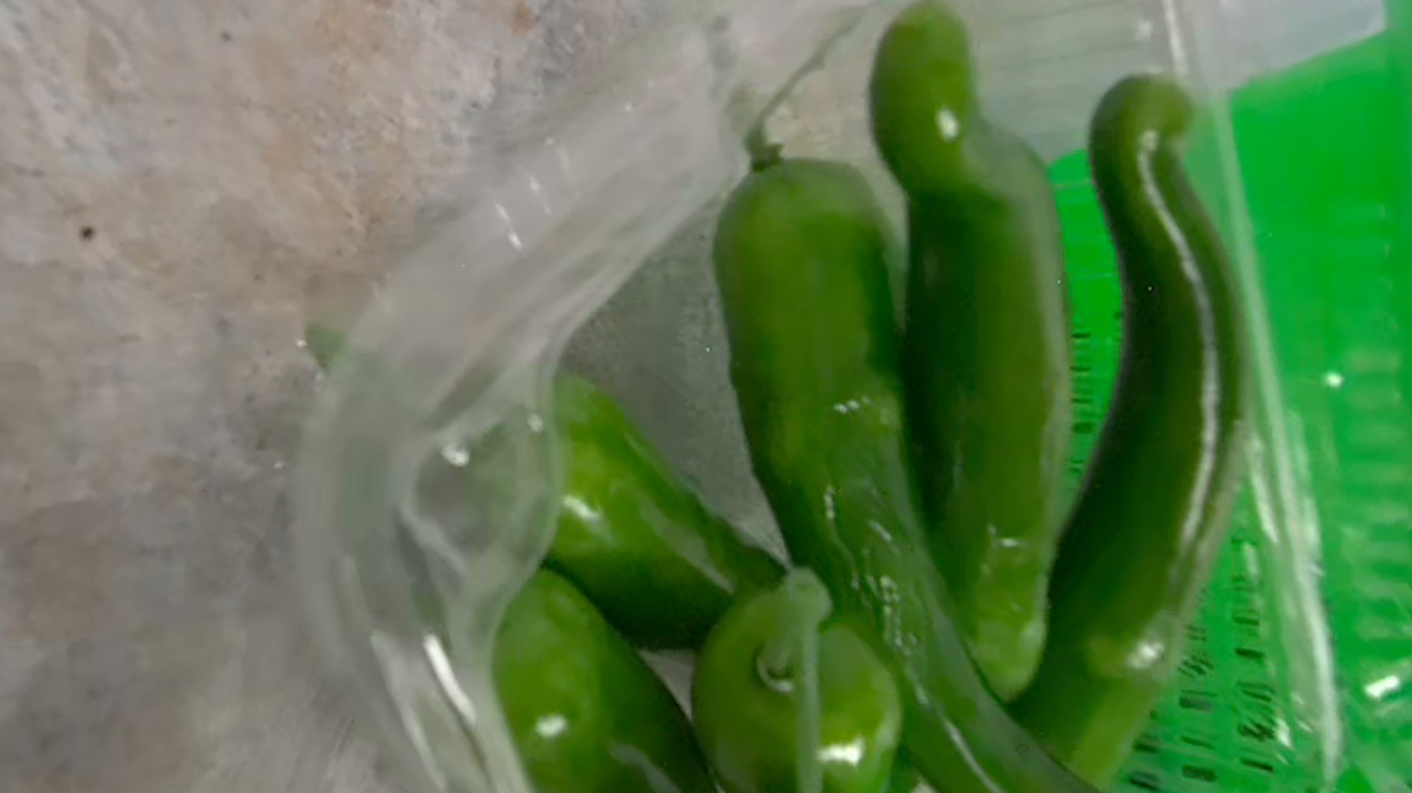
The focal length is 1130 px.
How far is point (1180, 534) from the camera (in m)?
0.137
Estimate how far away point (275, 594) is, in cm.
12.5
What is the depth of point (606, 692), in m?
0.122
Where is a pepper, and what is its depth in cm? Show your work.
Position in the image: (992, 358)
Endpoints: (904, 356), (1068, 336)
Size in the image = √((1068 - 904)² + (356 - 336)²) = 165 px
Real size ≈ 1.9 cm
Distance from the camera = focal length × real size / size in the image = 1130 × 1.9 / 165 = 13.0 cm
